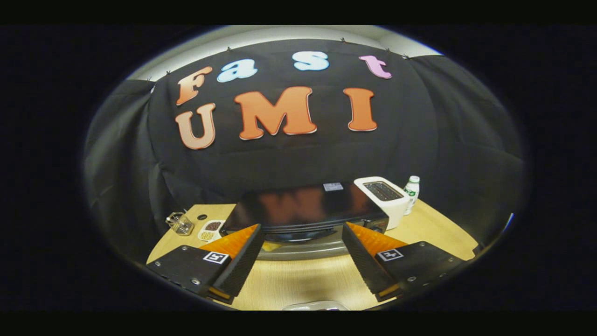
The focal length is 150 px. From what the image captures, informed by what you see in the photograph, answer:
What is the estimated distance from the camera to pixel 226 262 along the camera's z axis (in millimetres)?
74

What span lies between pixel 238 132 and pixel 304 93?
383 mm

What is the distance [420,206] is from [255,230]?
749 millimetres

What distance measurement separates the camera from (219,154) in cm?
72.2

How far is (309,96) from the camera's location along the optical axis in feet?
2.030

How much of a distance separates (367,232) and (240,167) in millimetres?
742

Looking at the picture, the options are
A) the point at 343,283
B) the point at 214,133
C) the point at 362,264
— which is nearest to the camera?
the point at 362,264

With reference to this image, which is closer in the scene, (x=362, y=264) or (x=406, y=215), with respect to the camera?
(x=362, y=264)

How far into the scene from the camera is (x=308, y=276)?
30.9 centimetres

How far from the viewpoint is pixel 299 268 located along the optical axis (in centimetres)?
34.0

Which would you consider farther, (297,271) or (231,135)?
(231,135)

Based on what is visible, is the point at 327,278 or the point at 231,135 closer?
the point at 327,278

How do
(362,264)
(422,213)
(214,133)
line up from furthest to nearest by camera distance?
(214,133), (422,213), (362,264)

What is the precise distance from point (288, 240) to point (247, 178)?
0.570 m

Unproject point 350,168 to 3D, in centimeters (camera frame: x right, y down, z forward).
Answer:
(25.0, -3.5, 75.4)

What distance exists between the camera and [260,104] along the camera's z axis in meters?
0.627

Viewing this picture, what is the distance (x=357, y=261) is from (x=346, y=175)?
694 millimetres

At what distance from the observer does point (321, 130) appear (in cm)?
68.3

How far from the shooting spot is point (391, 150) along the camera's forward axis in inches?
28.36

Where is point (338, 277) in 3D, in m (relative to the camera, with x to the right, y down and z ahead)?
(0.091, 0.298, 0.289)

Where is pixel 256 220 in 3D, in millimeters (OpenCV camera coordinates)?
(-103, 121, 324)

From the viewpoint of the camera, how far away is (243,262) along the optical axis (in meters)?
0.088

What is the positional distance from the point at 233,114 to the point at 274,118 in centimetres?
21.3
